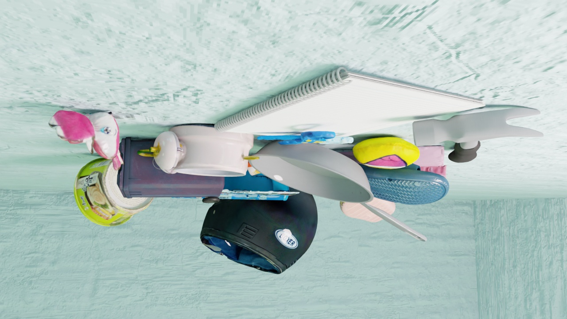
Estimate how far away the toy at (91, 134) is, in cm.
45.3
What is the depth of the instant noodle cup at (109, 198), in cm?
83.0
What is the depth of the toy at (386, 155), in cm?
59.5
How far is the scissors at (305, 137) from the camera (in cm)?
52.2
